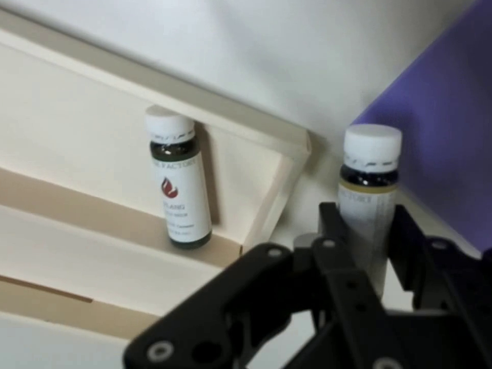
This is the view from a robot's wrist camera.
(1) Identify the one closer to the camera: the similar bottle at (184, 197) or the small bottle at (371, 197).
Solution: small bottle
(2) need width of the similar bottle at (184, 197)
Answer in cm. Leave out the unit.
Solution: 2.3
